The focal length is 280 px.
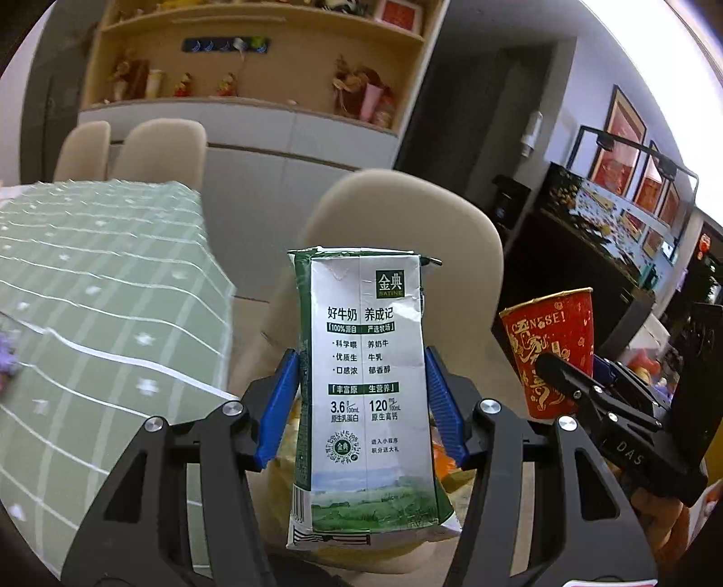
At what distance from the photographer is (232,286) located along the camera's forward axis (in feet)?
1.166

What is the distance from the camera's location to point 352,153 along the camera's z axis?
41.06 inches

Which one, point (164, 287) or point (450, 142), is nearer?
point (164, 287)

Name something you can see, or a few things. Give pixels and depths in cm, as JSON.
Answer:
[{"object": "milk carton", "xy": [366, 389], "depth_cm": 10.4}, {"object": "red paper cup", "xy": [556, 327], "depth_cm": 14.8}]

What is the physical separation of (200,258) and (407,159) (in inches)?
108.62

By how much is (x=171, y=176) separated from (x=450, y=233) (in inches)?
33.35

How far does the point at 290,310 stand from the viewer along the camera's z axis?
20.56 inches

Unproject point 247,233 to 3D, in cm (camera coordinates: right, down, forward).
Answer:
(-50.2, -25.4, 117.5)

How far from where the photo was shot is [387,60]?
101.3cm

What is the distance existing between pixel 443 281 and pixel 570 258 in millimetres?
1322

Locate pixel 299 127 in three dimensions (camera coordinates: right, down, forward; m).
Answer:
(-0.233, -0.643, 0.955)

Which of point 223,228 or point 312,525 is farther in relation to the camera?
point 223,228

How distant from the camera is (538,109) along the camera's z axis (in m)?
1.391

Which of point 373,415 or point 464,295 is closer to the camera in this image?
point 373,415

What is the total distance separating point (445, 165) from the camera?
2.579 m

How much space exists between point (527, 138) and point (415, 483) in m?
2.132

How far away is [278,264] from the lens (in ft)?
4.230

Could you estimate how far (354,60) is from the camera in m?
1.002
